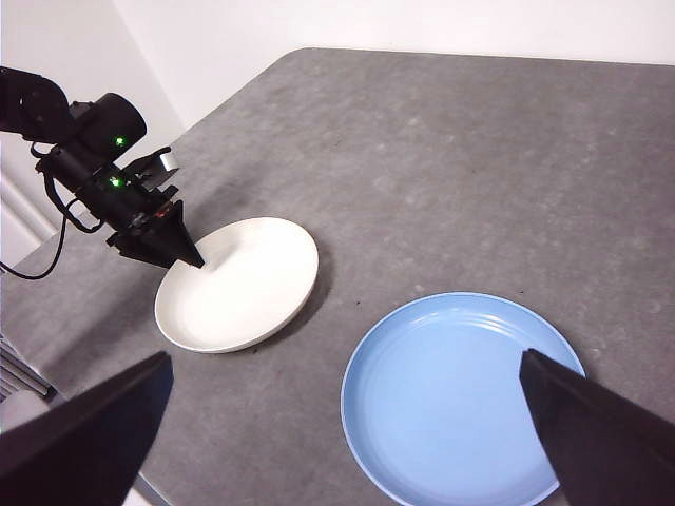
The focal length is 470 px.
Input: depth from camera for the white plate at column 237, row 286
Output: 0.577 metres
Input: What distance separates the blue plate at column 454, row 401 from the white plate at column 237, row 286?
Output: 0.294 metres
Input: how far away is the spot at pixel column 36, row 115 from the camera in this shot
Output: 0.441 metres
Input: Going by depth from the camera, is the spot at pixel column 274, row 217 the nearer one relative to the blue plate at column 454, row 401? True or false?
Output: false
